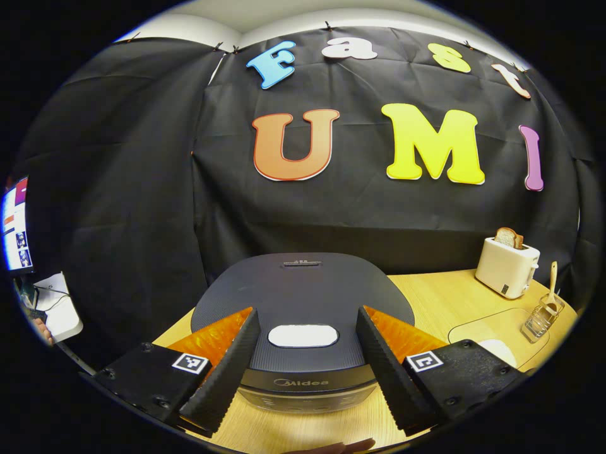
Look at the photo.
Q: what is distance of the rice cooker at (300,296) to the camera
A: 18.8 cm
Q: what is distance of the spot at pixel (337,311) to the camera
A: 16.1 cm
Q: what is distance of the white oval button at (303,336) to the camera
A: 13.2 cm
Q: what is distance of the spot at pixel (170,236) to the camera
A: 61.5 cm
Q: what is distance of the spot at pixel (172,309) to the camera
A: 60.7 cm
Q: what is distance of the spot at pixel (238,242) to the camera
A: 69.7 cm
